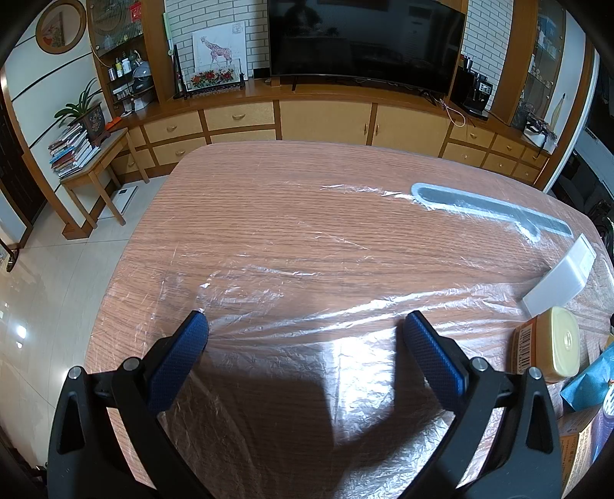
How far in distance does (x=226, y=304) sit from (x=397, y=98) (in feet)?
4.99

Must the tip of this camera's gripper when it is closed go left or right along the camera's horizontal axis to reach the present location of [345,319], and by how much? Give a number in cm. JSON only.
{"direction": "right", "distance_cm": 2.2}

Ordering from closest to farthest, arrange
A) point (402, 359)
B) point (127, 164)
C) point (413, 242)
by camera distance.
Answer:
1. point (402, 359)
2. point (413, 242)
3. point (127, 164)

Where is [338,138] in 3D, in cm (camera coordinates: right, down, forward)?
(20.8, -70.4, 133.6)

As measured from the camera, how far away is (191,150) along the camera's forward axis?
133.3cm

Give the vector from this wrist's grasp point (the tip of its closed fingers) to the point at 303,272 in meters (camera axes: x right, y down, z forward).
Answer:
(-0.001, -0.023, 0.007)

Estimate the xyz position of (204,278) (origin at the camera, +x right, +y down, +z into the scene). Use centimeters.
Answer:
(-6.2, 1.6, 13.5)

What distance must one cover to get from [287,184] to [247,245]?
6.5 cm

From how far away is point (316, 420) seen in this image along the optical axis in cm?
9.2

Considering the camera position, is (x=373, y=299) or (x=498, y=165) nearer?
(x=373, y=299)

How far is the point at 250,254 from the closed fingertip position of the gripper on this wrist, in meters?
0.05

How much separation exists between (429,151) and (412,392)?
5.590 feet

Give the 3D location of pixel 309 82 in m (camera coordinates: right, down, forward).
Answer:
(0.029, -1.093, 1.235)

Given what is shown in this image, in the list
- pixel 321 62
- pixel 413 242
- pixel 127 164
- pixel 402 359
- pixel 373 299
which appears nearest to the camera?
pixel 402 359

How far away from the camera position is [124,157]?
1.27 m

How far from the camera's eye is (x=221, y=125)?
1218mm

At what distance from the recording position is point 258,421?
91 mm

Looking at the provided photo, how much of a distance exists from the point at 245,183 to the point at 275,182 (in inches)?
0.98

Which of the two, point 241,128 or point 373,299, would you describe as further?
point 241,128

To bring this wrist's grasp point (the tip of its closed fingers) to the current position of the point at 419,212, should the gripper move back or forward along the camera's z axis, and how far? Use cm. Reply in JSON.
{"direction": "forward", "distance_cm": 3.7}

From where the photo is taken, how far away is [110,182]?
1354mm

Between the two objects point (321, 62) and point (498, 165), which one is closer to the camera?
point (321, 62)

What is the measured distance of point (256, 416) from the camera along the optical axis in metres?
0.09

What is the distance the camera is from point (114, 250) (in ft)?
3.58

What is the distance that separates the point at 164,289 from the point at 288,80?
153.1 centimetres

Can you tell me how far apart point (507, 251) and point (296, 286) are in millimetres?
179

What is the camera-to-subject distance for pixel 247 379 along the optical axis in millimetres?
103
